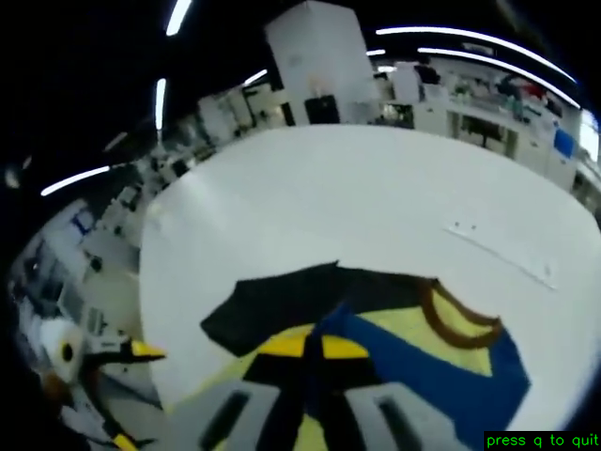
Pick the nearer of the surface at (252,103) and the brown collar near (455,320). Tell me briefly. Should be the brown collar near (455,320).
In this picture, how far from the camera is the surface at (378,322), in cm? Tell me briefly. 22.0 cm, roughly.
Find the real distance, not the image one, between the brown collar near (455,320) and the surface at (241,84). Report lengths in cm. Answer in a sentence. I get 609.6 cm.
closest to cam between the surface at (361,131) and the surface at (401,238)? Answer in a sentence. The surface at (401,238) is nearer.
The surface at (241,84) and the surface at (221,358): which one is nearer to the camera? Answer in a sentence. The surface at (221,358) is closest.
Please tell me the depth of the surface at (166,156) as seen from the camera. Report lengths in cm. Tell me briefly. 390.8 cm, roughly.
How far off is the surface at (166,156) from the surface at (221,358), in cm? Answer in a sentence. I'd say 578.1 cm.
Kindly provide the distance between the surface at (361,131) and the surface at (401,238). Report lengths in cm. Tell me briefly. approx 74.2 cm
